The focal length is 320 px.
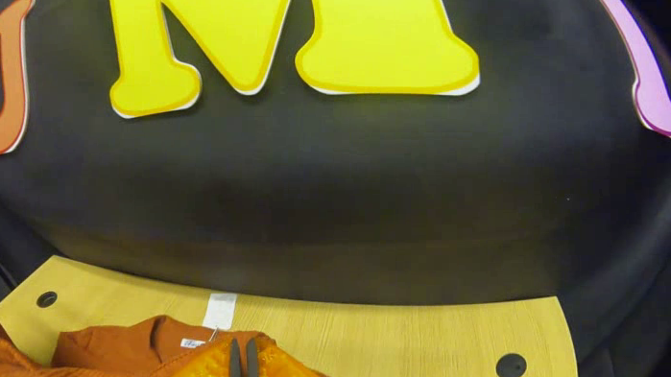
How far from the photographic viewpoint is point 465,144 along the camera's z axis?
26.6 centimetres

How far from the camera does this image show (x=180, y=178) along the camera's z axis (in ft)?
0.99

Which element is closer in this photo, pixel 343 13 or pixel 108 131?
pixel 343 13

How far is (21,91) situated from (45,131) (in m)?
0.09

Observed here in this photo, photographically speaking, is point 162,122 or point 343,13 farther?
point 162,122

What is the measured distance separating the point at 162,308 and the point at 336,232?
1.156 ft

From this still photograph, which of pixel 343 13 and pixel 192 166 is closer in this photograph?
pixel 343 13

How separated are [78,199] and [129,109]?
208 millimetres

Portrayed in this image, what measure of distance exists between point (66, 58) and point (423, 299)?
2.043 feet

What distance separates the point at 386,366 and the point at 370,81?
38.5cm

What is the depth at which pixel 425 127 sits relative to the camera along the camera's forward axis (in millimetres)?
259

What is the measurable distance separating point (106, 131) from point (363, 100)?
28.4cm

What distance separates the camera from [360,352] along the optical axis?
0.38 m

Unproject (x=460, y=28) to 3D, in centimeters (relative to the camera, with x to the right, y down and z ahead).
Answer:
(11.8, -15.0, 21.3)

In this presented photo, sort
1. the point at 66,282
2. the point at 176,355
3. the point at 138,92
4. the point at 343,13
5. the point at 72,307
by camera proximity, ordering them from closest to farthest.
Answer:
the point at 343,13 → the point at 138,92 → the point at 176,355 → the point at 72,307 → the point at 66,282

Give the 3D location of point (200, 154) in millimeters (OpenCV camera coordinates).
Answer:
(-133, -40, 284)

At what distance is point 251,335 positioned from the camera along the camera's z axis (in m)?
0.39

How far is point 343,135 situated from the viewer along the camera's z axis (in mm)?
268

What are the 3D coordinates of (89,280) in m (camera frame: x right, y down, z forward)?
(-0.499, 0.220, 0.461)

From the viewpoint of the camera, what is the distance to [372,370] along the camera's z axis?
1.135ft

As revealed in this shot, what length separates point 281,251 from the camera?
368 mm

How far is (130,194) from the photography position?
1.048 ft

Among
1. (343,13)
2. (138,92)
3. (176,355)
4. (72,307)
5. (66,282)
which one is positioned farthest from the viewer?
(66,282)
